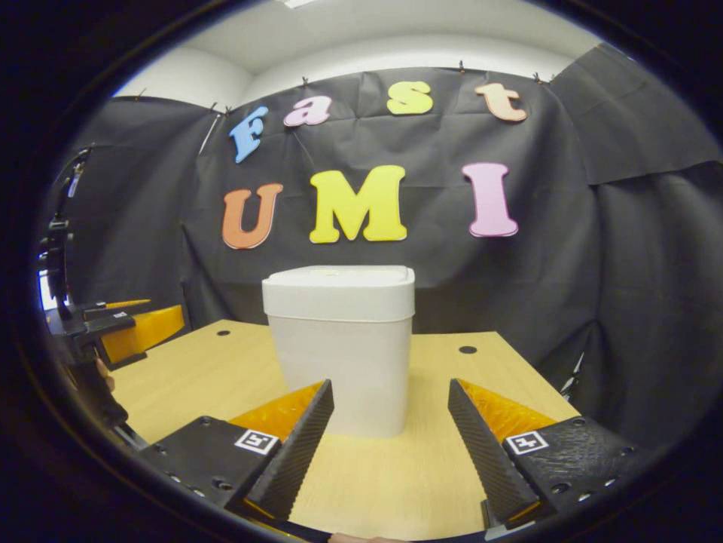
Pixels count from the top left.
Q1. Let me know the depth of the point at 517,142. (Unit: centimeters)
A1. 61.6 cm.

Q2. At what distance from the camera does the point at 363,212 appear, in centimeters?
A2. 83.0 cm.

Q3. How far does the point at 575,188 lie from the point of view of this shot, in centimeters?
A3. 55.7 cm.

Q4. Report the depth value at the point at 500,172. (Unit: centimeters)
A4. 65.9 cm.

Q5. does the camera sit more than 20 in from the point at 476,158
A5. Yes.

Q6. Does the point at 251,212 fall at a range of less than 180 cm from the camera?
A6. Yes.

